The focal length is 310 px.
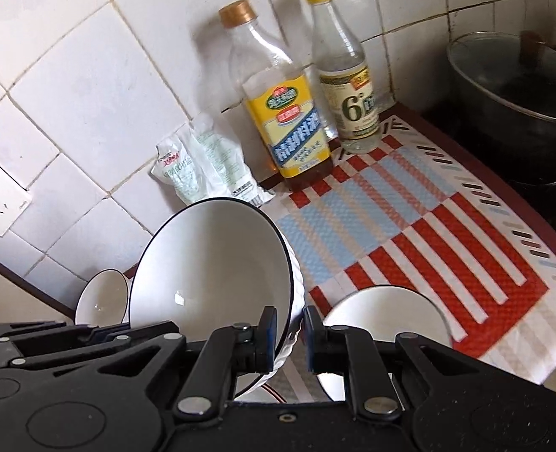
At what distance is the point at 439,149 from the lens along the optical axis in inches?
15.64

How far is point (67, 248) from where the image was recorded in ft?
1.30

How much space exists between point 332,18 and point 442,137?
0.23 m

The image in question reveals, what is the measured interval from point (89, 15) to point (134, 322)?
0.30 m

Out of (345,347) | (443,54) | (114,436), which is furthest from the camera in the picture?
(443,54)

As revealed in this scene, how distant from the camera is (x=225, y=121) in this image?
0.38m

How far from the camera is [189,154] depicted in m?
0.39

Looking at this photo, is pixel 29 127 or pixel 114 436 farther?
pixel 29 127

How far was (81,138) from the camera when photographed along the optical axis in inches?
12.30

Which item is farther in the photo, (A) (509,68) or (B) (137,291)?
(A) (509,68)

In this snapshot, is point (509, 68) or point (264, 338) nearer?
point (264, 338)

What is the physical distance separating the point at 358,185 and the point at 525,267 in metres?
0.24

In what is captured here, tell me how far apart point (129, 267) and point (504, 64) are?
663 mm

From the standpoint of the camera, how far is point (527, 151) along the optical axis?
11.85 inches

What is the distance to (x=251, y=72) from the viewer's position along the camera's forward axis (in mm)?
327

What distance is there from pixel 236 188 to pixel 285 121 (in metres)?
0.11

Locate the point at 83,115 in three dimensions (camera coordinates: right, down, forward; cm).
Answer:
(-22.2, -12.9, 29.5)

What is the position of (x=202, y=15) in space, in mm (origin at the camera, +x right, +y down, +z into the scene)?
(-84, -230, 283)

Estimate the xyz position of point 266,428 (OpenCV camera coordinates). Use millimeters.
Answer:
(-2, 38, 50)

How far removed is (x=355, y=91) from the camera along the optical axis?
35.2cm

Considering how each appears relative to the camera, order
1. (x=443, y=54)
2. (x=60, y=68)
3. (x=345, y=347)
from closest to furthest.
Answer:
(x=345, y=347) < (x=60, y=68) < (x=443, y=54)

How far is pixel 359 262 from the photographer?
0.35 meters

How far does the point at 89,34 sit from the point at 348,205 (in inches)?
14.53
